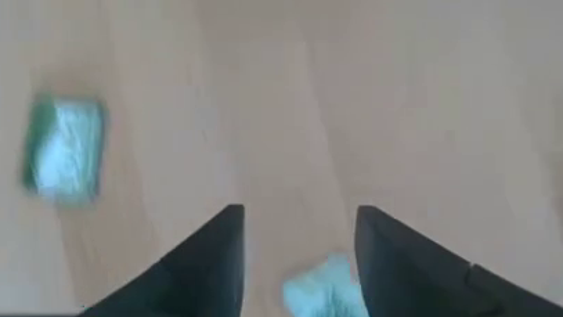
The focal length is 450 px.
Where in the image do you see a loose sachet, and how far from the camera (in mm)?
(329, 314), 211 mm

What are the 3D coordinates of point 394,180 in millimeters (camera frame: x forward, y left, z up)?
(215, -53, -10)

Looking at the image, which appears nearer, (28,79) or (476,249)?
(476,249)

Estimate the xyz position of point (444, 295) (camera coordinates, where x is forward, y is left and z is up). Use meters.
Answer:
(0.068, -0.024, -0.020)

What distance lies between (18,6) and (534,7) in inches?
10.36

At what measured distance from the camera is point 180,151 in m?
0.22

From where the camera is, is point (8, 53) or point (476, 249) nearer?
point (476, 249)

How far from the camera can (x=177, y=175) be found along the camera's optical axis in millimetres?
222

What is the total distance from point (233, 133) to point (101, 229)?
8.3cm

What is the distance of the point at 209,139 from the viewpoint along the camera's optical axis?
0.22 meters

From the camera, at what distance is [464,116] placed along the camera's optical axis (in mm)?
215

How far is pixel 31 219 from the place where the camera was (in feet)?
0.74

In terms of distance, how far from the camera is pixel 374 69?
219 mm

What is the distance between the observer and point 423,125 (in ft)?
0.71

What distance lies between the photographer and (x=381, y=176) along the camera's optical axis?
215 mm

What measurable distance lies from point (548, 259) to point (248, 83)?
0.529 feet

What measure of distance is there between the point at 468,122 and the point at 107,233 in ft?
0.60
